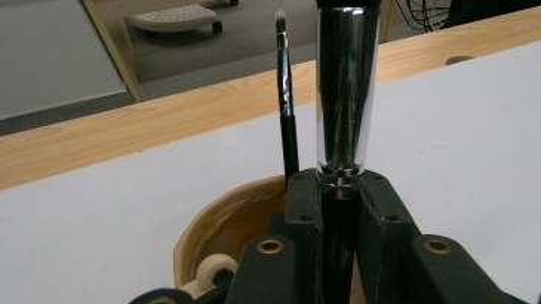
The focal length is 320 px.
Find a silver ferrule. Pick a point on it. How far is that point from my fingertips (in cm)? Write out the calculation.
Where the fingertips would meet: at (330, 199), depth ≈ 11.4 cm
Silver ferrule: at (347, 24), depth ≈ 7.6 cm
Forward = object depth - fingertip depth = 7.6 - 11.4 = -3.8 cm
Right of the fingertips ≈ 0.1 cm
Down from the fingertips ≈ -4.4 cm
Total distance = √(forward² + right² + down²) = √((-3.8)² + 0.1² + (-4.4)²) = 5.8 cm
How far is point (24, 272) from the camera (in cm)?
18.8
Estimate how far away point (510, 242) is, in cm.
19.5
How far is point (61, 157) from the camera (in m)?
0.27
